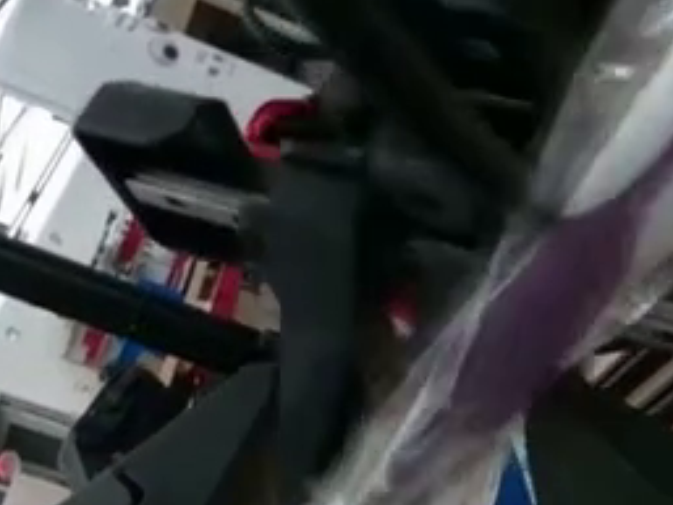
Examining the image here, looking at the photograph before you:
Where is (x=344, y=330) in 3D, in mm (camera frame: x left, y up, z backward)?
(-1, -15, -164)

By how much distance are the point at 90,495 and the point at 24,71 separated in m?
4.559

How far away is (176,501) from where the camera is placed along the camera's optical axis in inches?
2.71

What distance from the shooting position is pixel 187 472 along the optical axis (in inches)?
2.93

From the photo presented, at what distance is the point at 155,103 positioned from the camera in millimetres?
197

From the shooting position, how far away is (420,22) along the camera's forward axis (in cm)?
14.0

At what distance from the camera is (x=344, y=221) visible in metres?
0.166

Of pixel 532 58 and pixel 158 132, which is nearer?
pixel 532 58

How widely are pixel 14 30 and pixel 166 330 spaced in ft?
13.510

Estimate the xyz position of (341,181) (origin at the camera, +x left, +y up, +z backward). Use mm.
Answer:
(-1, 14, -171)

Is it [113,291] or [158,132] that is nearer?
[158,132]

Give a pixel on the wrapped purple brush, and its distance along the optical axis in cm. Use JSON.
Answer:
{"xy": [493, 370], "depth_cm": 10.0}

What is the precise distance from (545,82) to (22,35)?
4.557m

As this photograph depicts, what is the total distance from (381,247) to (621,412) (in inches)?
3.40

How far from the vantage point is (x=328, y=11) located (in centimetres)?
8.5

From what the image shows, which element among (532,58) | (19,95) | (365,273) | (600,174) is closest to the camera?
(600,174)

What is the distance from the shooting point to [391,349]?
0.174 metres

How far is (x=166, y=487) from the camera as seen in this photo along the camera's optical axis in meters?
0.071
